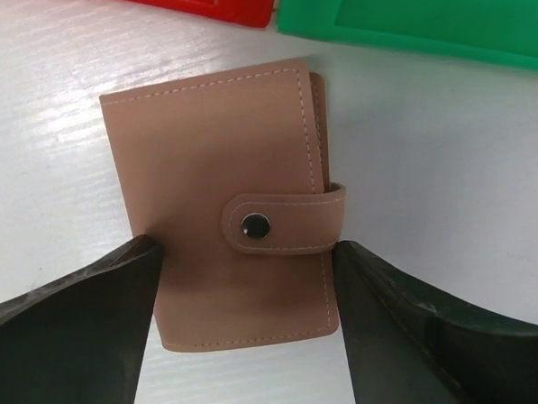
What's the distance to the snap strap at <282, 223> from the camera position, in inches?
5.3 in

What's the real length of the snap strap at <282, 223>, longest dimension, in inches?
1.7 in

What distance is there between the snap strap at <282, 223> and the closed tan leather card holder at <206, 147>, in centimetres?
3.6 cm

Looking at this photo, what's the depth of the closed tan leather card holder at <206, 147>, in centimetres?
13.0 cm

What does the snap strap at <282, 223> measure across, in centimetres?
2.3 cm

